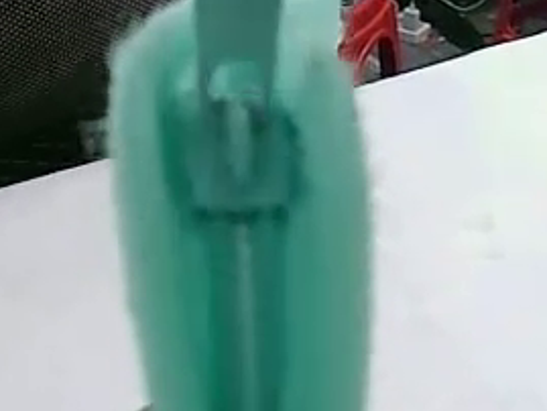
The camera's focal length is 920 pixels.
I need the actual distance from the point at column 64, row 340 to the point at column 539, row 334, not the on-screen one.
17.9 cm
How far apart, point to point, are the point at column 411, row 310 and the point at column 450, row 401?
4.4 cm
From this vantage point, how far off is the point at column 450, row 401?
31.3 cm
